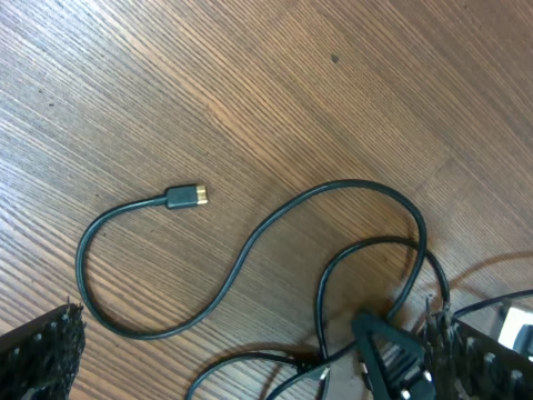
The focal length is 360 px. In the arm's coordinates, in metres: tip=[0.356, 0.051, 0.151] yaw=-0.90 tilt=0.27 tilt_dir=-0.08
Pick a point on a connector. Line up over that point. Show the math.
Connector: pixel (183, 196)
Spot straight below the gripper: (215, 189)
Offset right in the picture ≈ -0.022 m
Offset up in the picture ≈ -0.003 m
Picture right, in the arm's axes = (cos(yaw), sin(yaw)) = (cos(-0.90), sin(-0.90)) = (0.622, -0.783)
Picture up, in the arm's axes = (-sin(yaw), cos(yaw)) = (0.783, 0.622)
Move = offset right × picture right + offset up × picture up = -0.022 × (0.622, -0.783) + (-0.003) × (0.783, 0.622) = (-0.016, 0.015) m
New position = tip + move = (0.356, 0.051) + (-0.016, 0.015) = (0.340, 0.066) m
Length of the move = √((-0.016)² + 0.015²) = 0.022 m
Lined up already (within 0.02 m)? 0.022 ≥ 0.02, so no
